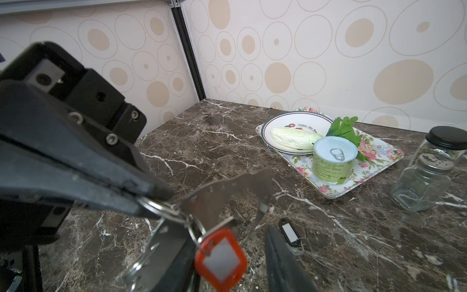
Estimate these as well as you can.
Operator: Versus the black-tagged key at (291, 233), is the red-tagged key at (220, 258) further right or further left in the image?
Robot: left
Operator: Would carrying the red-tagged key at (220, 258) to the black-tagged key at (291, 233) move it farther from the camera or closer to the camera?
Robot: farther
